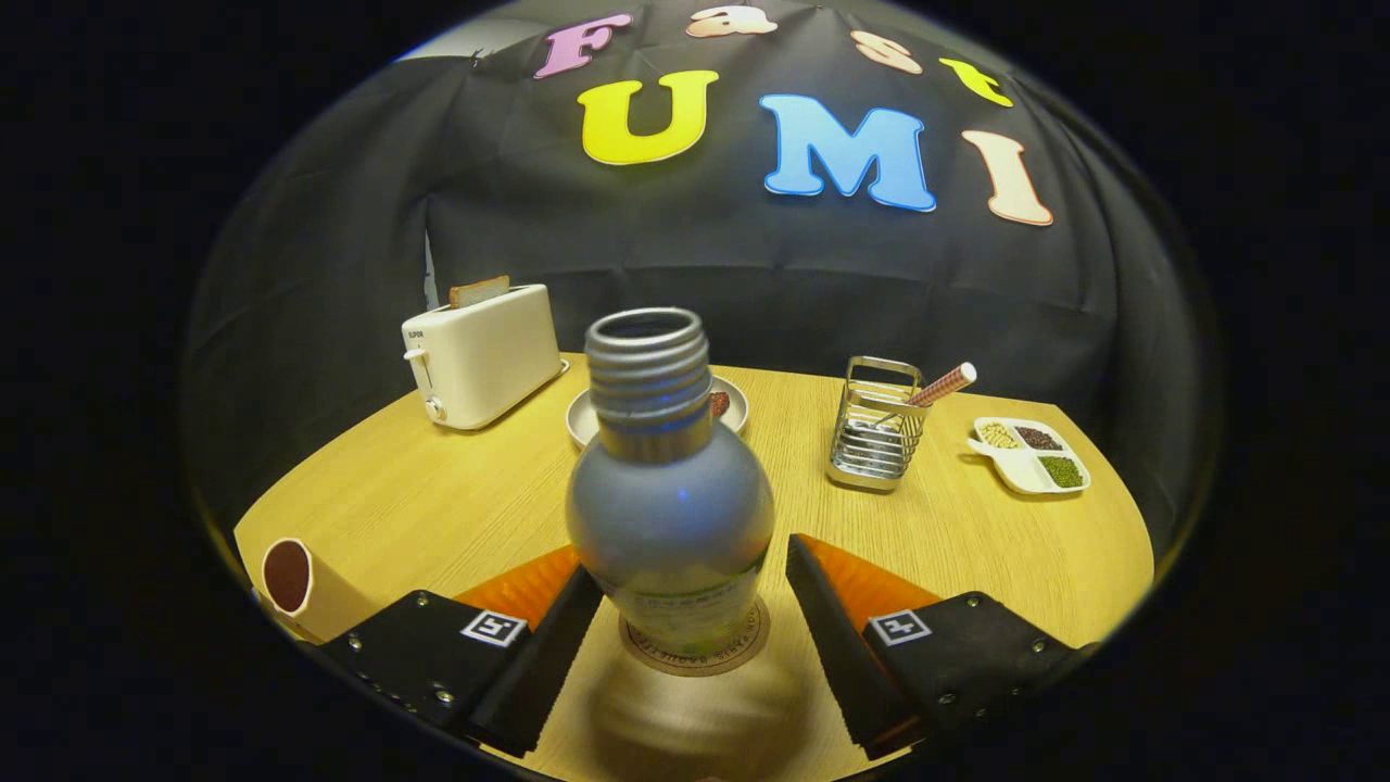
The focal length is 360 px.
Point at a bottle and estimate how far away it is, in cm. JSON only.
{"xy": [668, 512], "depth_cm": 7.6}
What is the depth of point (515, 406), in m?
0.450
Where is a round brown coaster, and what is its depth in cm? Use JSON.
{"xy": [682, 666], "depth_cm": 13.7}
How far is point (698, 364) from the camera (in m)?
0.071
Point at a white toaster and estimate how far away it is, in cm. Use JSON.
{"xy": [480, 345], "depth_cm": 36.4}
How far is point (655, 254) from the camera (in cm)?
60.0
